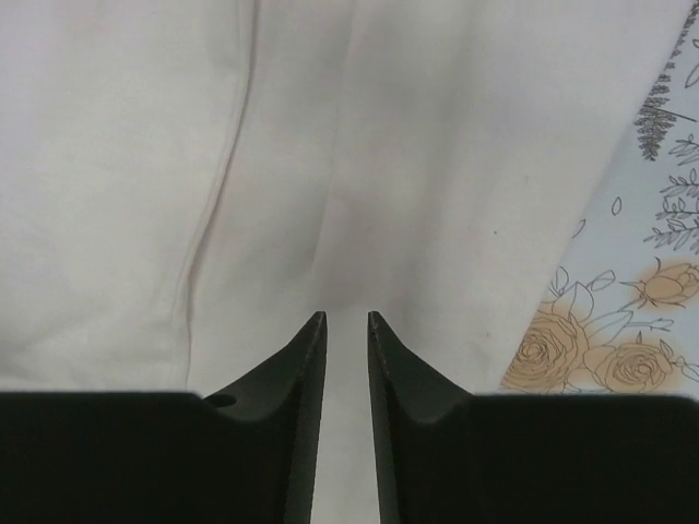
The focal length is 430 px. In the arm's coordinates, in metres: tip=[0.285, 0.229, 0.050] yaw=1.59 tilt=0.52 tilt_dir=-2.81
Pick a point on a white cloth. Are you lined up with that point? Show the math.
White cloth: at (426, 144)
Where the gripper would land: (361, 282)
Gap right in the image ≈ 0.023 m
Gap up in the image ≈ 0.058 m
Image right, in the arm's axes = (cos(yaw), sin(yaw)) = (cos(1.59), sin(1.59)) = (-0.019, 1.000)
Image up, in the arm's axes = (-sin(yaw), cos(yaw)) = (-1.000, -0.019)
Move = gap right · image right + gap up · image up = 0.023 · (-0.019, 1.000) + 0.058 · (-1.000, -0.019) = (-0.058, 0.022) m
New position = tip + move = (0.285, 0.229) + (-0.058, 0.022) = (0.227, 0.251) m
Length of the move = √((-0.058)² + 0.022²) = 0.062 m
Lined up (within 0.02 m)? 0.062 ≥ 0.02, so no
